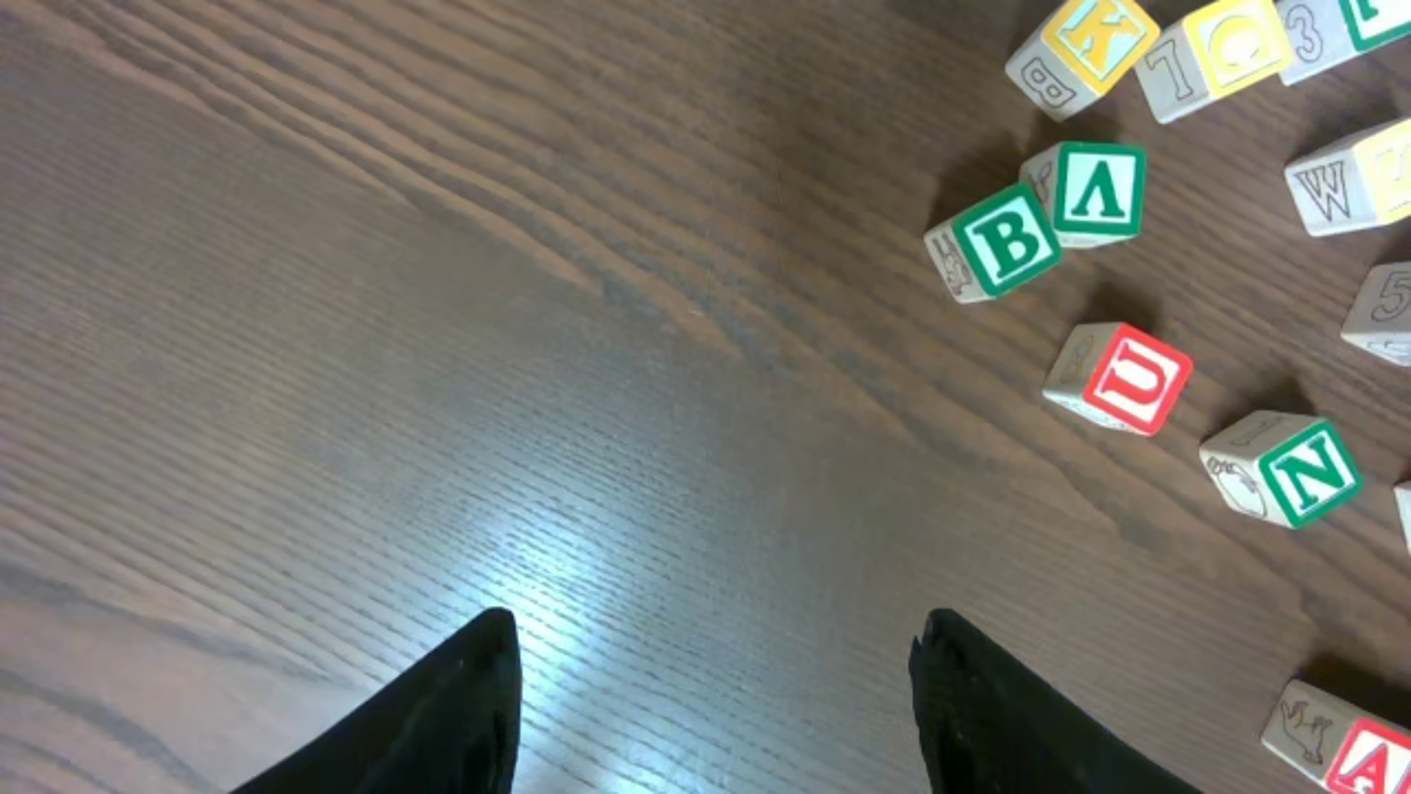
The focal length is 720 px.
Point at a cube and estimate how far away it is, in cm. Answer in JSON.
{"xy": [1282, 466], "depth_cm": 24.6}
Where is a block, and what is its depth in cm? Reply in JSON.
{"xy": [1118, 373], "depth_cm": 24.3}
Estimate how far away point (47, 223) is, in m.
0.27
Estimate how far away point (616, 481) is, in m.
0.28
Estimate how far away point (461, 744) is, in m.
0.07
